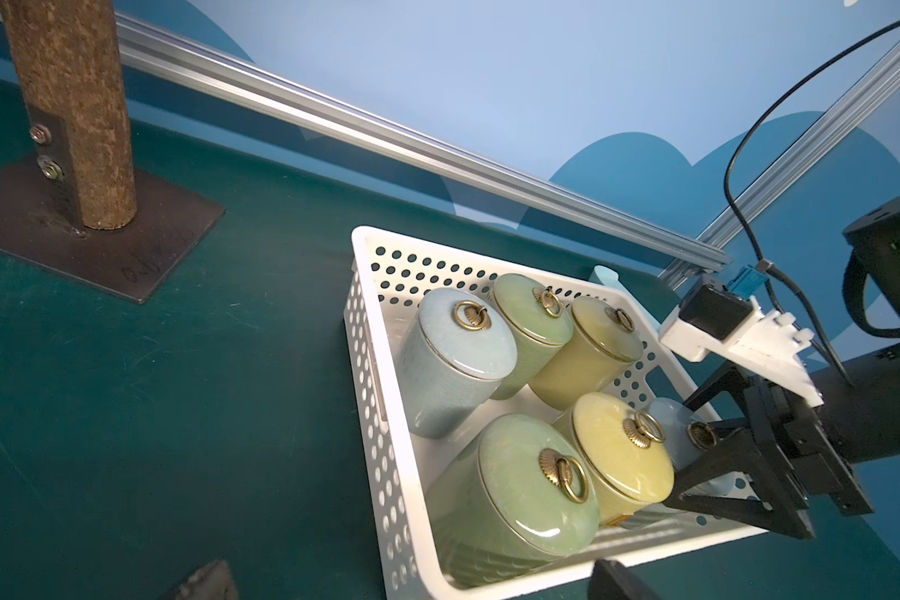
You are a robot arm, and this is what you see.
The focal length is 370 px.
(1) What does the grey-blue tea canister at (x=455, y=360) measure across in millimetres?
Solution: 68 mm
